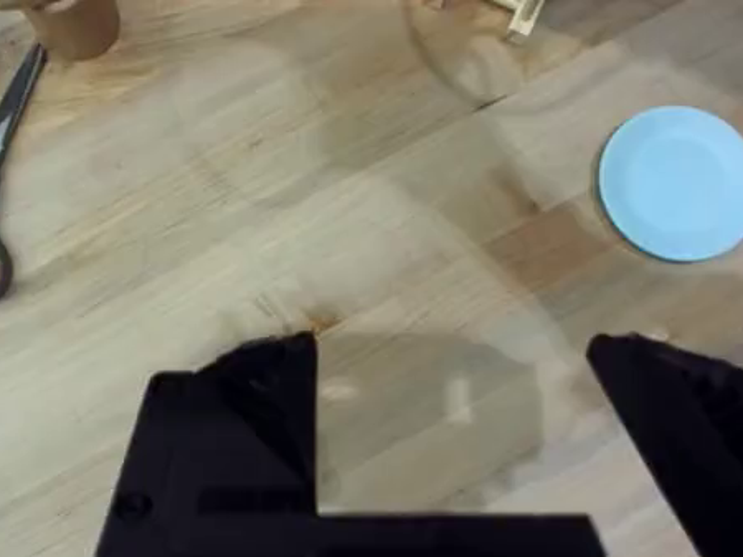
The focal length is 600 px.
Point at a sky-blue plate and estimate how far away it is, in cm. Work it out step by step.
Pixel: (679, 176)
Endpoints: (681, 108), (681, 260)
Apparent span = 260 - 108 = 152 px
True span ≈ 11.3 cm
Distance = focal length × true span / apparent span = 600 × 11.3 / 152 = 44.6 cm
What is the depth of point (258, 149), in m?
0.442
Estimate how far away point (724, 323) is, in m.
0.420
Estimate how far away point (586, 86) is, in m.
0.447
